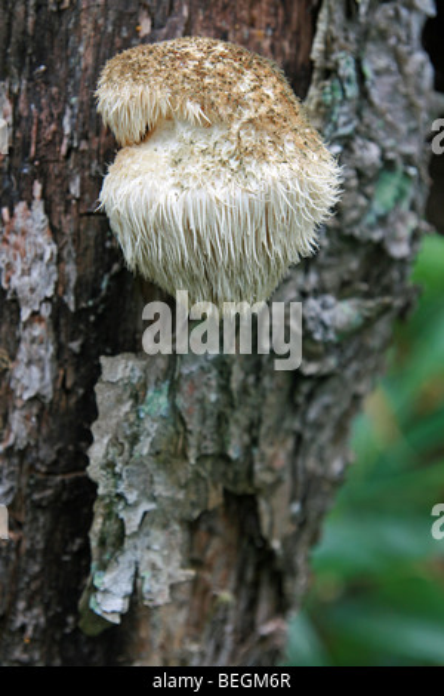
* **the lion's mane mushroom depth (from camera):** 0.51 m
* **estimated 3D distance, the spot at <147, 295> to the lion's mane mushroom located at <212, 169>:** 0.13 m
* **range the spot at <256, 397> to the spot at <267, 588>:** 0.18 m
* **the spot at <111, 397> vs the spot at <267, 588> nearer camera:** the spot at <111, 397>
* **the spot at <256, 397> depth from viewpoint:** 0.67 m
* **lens-to-spot at <147, 295> distance:** 0.62 m
